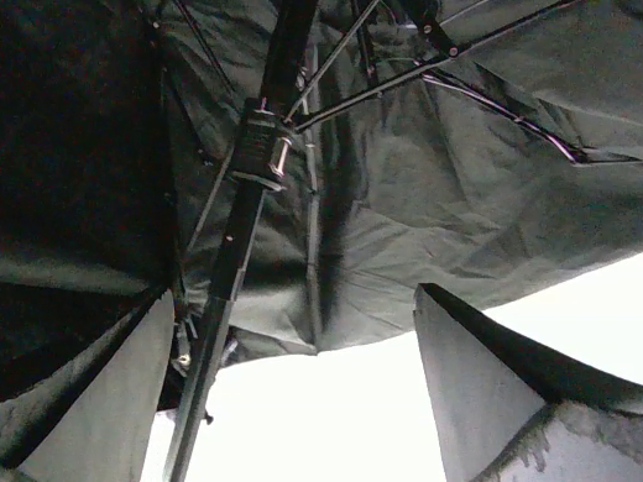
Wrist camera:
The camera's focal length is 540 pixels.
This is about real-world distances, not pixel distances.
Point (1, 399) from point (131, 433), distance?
0.048 m.
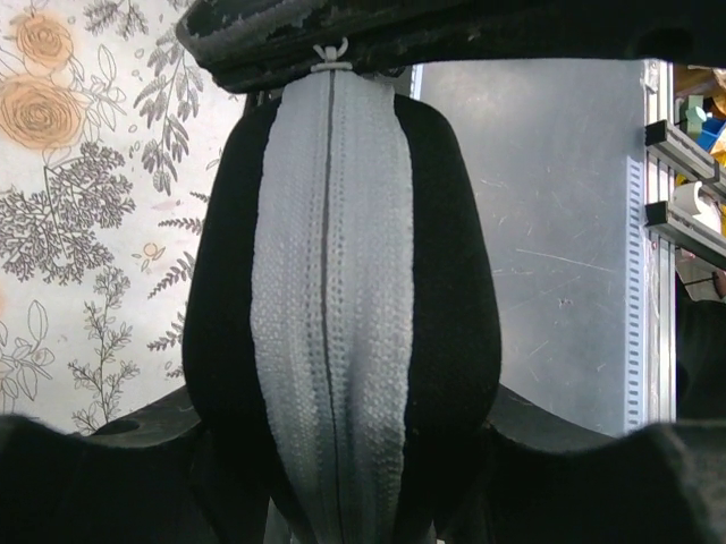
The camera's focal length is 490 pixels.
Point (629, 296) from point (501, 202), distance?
0.235 m.
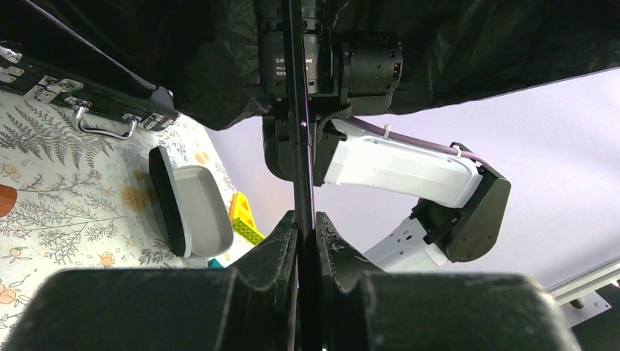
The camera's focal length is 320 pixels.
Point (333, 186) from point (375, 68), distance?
0.553 m.
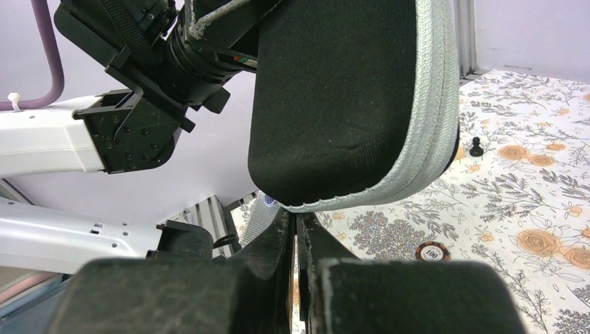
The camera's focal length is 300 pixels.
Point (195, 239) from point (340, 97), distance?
0.326 m.
